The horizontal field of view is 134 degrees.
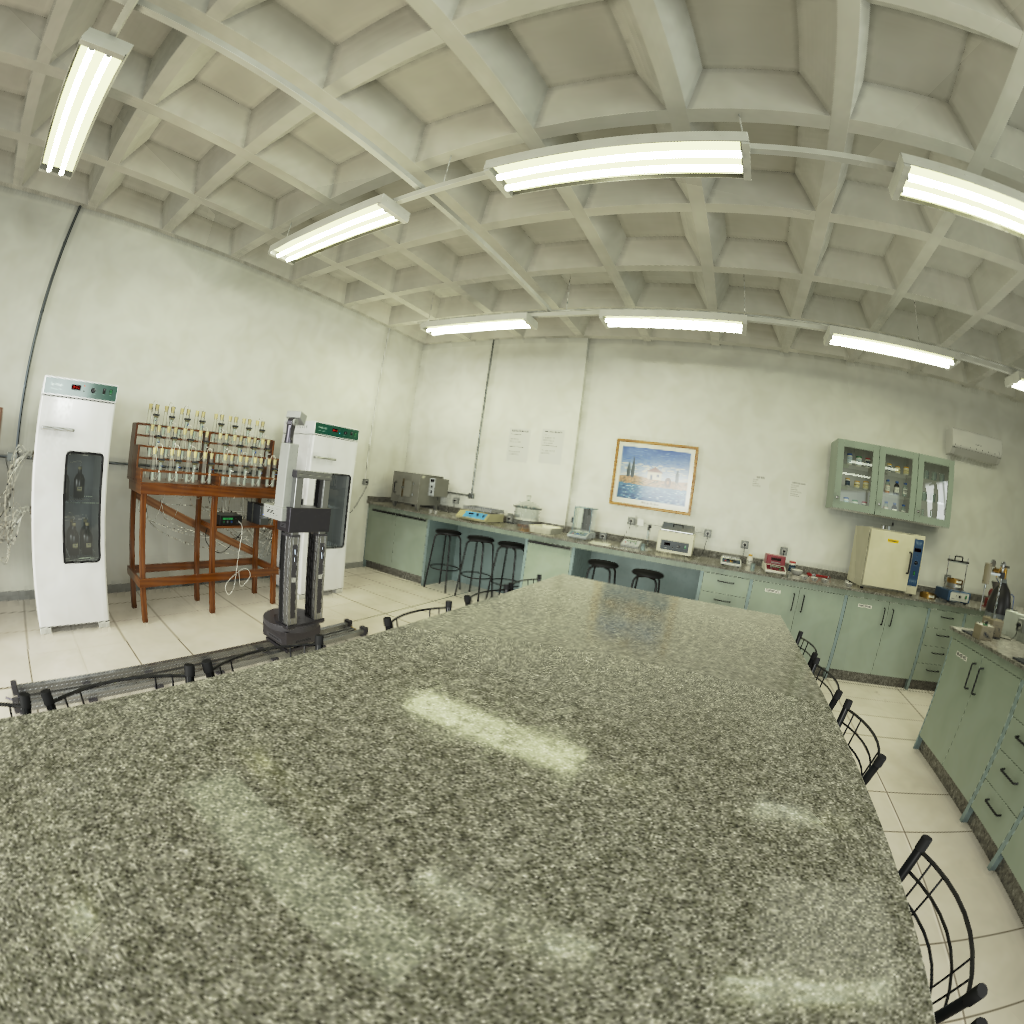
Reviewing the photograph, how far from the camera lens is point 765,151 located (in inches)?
49.65

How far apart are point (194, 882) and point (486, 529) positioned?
4.724 meters

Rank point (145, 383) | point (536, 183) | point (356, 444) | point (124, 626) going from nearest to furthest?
point (536, 183)
point (124, 626)
point (145, 383)
point (356, 444)

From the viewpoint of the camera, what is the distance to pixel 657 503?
4818 mm

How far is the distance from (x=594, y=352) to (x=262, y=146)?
169.24 inches

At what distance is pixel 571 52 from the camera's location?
1286 millimetres

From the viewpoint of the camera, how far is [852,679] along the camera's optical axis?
3186mm

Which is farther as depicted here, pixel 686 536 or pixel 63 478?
pixel 686 536

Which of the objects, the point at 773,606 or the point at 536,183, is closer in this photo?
the point at 536,183

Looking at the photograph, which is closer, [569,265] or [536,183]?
[536,183]

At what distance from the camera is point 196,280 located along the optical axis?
3.052 m

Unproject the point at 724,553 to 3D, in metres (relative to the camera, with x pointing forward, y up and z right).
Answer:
(4.384, -0.452, 2.313)

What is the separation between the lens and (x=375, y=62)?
4.044 ft

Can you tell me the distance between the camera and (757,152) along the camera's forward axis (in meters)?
1.287

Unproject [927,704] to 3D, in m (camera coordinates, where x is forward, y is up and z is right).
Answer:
(2.463, -1.776, 3.834)

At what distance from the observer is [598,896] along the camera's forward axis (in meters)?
0.380

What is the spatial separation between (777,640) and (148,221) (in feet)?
17.758

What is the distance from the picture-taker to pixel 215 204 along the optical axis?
2317 mm

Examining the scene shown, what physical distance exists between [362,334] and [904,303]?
241.35 inches

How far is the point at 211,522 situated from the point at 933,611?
260.69 inches

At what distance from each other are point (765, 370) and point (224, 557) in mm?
6282

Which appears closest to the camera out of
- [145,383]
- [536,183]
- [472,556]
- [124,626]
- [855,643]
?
[536,183]

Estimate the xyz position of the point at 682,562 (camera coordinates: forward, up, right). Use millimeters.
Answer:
(4004, -488, 1646)
